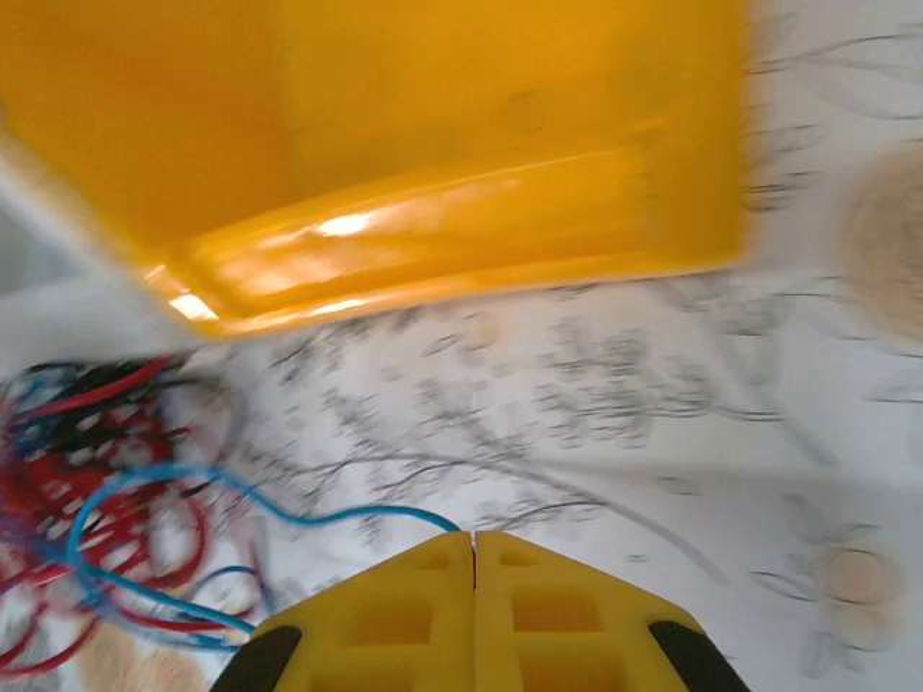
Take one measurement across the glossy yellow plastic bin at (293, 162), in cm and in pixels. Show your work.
Actual span: about 13.1 cm
Edges: (51, 167), (742, 167)
Span in the image = 742 - 51 = 691 px
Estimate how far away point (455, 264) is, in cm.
10.9
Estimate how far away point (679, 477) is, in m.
0.122
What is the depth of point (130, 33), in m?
0.118
